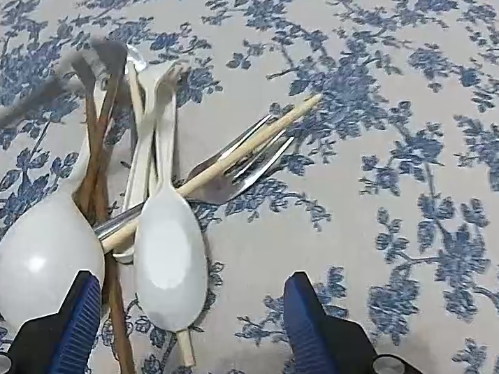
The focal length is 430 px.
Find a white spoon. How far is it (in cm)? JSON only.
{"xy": [172, 277], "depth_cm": 17.1}
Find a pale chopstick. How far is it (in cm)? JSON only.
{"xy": [305, 107], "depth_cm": 23.4}
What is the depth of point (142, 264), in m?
0.178
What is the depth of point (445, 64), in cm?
27.4
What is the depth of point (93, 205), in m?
0.215
